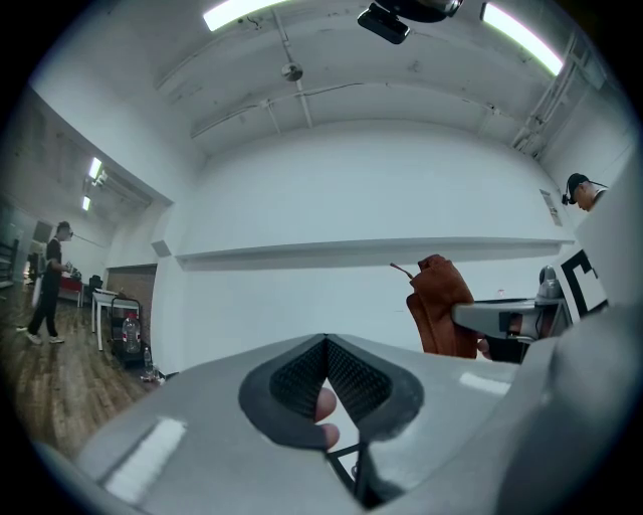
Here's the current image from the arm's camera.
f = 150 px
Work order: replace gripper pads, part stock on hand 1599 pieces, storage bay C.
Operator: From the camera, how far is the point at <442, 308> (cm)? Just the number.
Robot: 16.8
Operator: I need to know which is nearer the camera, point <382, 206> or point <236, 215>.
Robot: point <382, 206>
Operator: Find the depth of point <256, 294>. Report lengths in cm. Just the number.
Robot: 114.9
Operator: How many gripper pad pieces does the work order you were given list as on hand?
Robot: 1599 pieces
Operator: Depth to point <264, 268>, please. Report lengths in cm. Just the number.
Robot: 119.8
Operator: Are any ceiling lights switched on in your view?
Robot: Yes, they are on.
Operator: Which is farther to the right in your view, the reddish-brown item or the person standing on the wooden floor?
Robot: The reddish-brown item.
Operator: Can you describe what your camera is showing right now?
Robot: I see a fisheye view of a white-walled room with a dark gripper in front, a reddish-brown item held up on the right, and people at both sides.
